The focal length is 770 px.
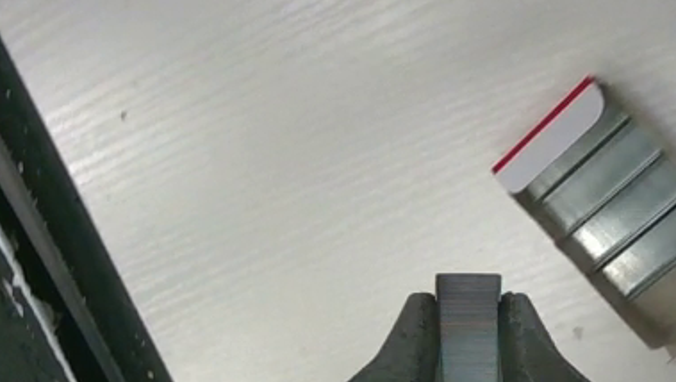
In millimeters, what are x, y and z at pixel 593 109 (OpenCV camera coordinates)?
(67, -21, 194)

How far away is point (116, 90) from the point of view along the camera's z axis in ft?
0.908

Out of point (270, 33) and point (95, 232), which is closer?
point (270, 33)

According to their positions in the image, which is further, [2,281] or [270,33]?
[2,281]

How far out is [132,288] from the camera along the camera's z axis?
0.294m

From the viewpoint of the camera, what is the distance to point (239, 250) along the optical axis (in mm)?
269

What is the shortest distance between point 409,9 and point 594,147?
0.066 m

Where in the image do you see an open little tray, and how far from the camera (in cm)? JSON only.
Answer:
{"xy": [628, 220], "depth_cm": 20.5}

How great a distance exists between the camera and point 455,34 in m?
0.219

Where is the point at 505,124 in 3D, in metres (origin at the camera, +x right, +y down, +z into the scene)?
(0.048, -0.019, 0.218)

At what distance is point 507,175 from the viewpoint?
0.687 ft

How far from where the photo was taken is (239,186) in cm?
26.3

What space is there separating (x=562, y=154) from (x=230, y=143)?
0.110 m

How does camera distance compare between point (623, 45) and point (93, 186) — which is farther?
point (93, 186)

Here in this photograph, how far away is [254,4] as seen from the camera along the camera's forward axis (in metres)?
0.245

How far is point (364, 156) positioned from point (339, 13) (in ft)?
0.141

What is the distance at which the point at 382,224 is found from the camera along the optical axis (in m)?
0.243

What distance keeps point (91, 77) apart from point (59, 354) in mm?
109
